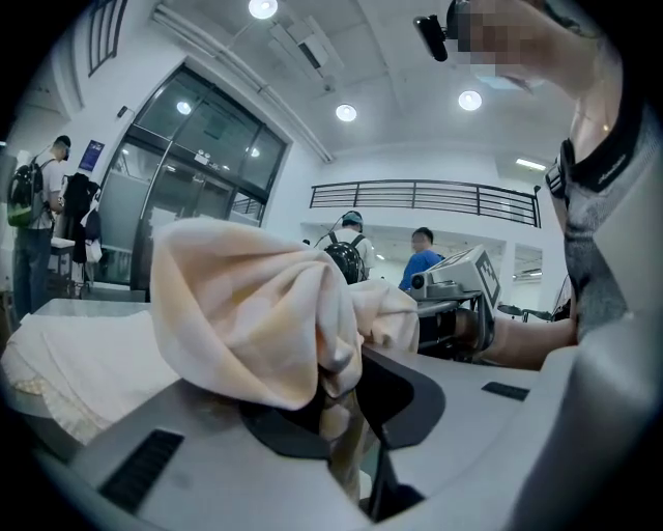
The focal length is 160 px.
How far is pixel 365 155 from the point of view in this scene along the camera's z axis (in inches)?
157.67

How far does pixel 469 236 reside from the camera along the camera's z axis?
276.6 centimetres

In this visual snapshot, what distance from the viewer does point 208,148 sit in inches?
86.39

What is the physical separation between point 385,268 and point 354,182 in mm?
3554

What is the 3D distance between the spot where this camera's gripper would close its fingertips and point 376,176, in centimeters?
447.7

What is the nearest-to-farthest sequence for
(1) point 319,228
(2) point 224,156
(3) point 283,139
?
(2) point 224,156, (3) point 283,139, (1) point 319,228

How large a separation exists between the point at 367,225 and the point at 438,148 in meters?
2.881

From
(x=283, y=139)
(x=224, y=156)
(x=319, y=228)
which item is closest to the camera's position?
(x=224, y=156)

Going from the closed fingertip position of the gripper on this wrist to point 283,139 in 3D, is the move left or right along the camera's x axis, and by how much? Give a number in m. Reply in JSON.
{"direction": "left", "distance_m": 1.462}

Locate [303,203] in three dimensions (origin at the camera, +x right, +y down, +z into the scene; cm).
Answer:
(-96.4, -183.1, 444.7)

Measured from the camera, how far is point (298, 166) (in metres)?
4.007

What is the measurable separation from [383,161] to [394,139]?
0.696 metres

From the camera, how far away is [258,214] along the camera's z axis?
3.676m

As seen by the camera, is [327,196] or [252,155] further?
[327,196]

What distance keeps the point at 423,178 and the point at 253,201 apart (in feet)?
13.672

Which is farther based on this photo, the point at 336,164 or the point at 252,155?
the point at 336,164

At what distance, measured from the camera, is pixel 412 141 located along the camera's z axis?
3.317m

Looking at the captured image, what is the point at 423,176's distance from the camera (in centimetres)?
319.7

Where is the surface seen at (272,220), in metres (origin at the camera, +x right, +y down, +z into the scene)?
(-1.556, -1.118, 3.683)

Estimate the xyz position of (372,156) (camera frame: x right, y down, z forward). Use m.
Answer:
(1.058, -3.121, 3.897)

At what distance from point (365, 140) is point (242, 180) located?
134.39 inches

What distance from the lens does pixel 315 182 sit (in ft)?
15.300

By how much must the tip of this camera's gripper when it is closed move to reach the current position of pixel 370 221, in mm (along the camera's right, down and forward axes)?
(829, -1101, 3522)

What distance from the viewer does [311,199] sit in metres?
4.633

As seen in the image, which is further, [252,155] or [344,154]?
[344,154]

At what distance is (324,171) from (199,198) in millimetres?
3650
